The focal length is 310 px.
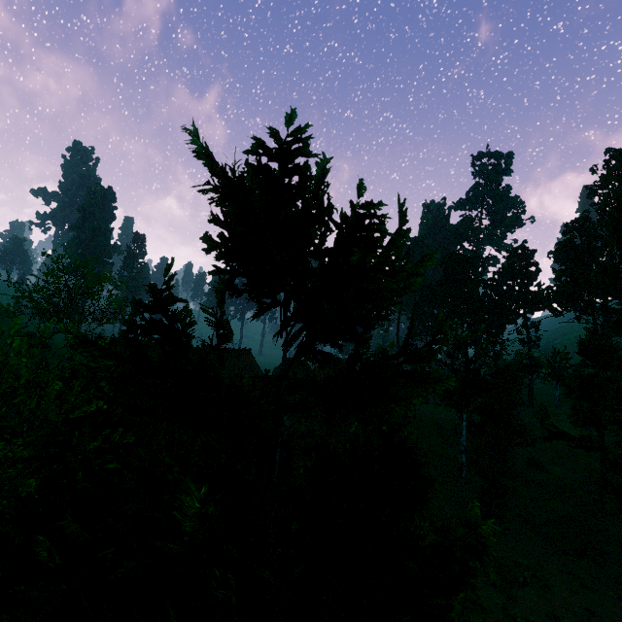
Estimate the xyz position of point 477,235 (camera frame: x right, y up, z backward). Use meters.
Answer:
(37.65, 17.01, -70.25)

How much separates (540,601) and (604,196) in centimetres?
6174

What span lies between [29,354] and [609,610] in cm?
2686

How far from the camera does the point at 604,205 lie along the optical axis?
4878cm

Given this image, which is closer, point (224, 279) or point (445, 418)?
point (224, 279)

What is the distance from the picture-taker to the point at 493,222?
76.6 metres

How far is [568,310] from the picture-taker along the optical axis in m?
51.1

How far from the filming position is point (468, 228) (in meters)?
73.9

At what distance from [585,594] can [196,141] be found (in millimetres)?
24628

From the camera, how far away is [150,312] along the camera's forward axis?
217 cm

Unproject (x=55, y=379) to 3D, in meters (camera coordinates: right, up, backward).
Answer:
(-6.26, -1.68, -7.63)

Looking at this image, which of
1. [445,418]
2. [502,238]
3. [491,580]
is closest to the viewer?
[491,580]

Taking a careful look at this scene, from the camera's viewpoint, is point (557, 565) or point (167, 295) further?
point (557, 565)

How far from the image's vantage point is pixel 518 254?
6069 cm

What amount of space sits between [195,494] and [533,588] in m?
22.1

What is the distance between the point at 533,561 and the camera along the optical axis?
57.3ft

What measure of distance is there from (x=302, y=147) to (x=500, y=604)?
20.5 m

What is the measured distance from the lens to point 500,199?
77.2m

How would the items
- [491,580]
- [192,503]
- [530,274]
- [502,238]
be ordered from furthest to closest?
1. [502,238]
2. [530,274]
3. [491,580]
4. [192,503]

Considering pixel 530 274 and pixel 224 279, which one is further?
pixel 530 274

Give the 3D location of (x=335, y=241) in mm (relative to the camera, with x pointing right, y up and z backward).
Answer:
(162, 454, -2033)

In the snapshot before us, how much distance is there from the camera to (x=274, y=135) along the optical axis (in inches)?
82.9

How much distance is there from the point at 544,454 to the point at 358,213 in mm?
46652
